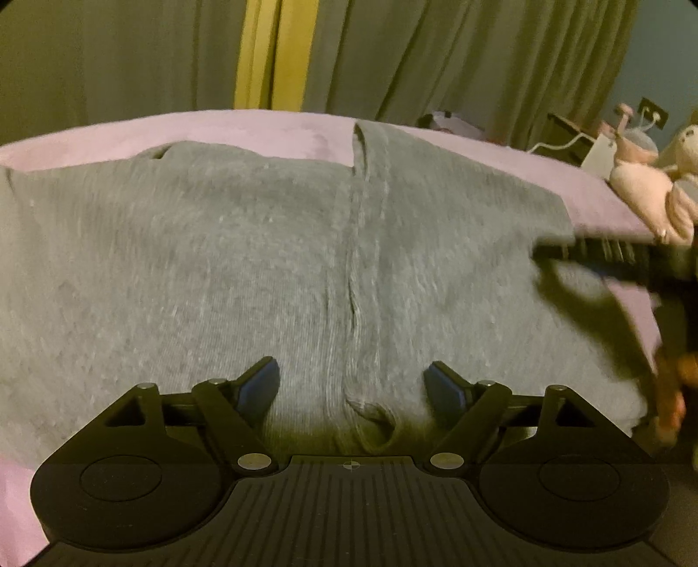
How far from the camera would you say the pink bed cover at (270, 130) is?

Around 33.2 cm.

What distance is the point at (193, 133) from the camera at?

Around 31.0 cm.

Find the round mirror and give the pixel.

No round mirror visible.

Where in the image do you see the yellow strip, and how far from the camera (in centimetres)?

(270, 52), 78.9 cm

